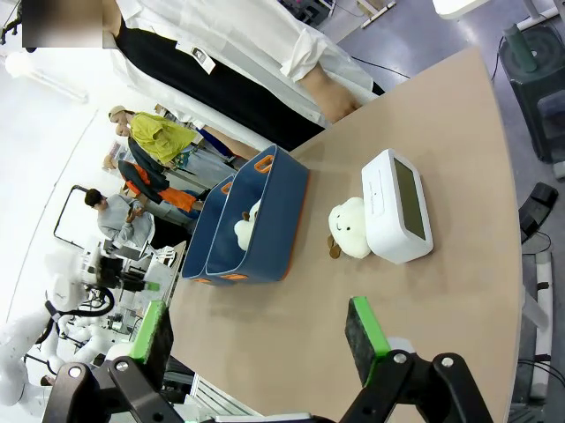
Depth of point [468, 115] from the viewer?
Approximately 14.5 in.

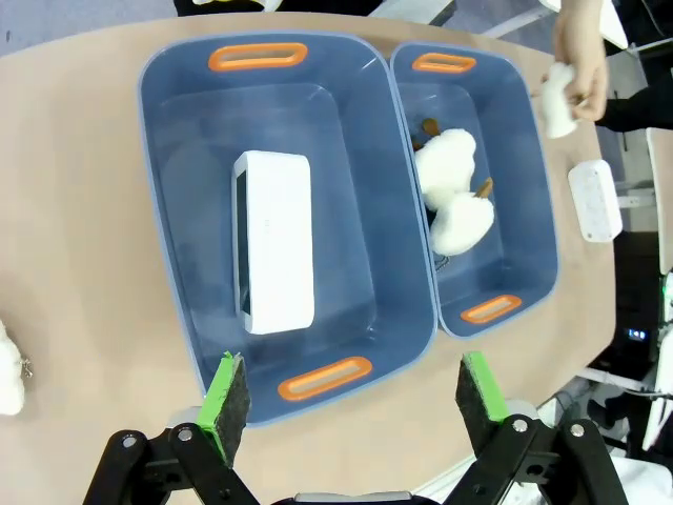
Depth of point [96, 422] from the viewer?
Approximately 10.9 in.

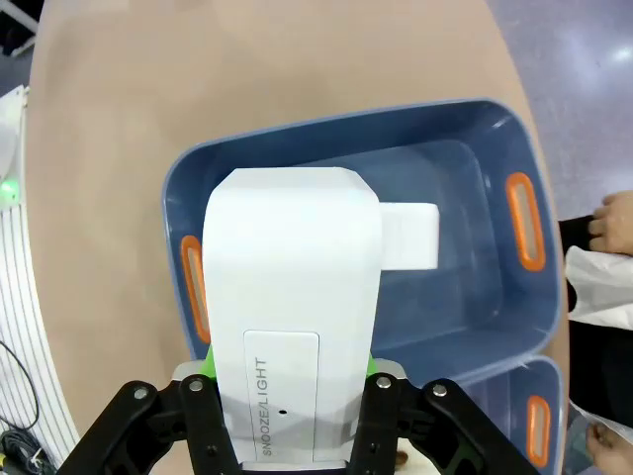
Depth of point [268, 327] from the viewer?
Approximately 3.7 in.

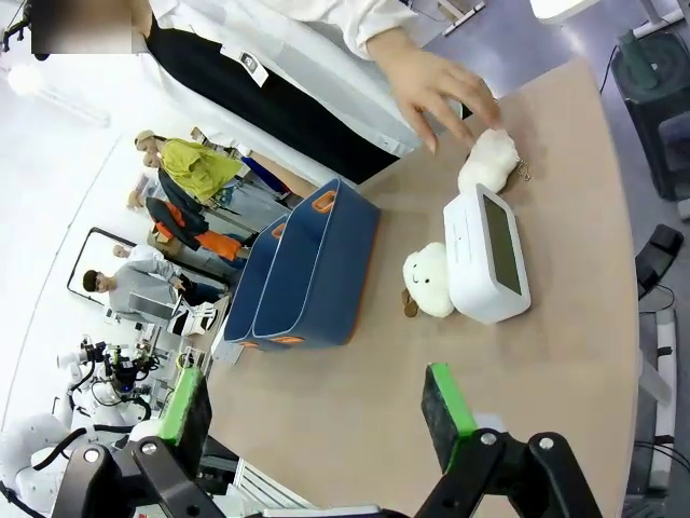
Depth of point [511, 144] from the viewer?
Approximately 16.7 in.

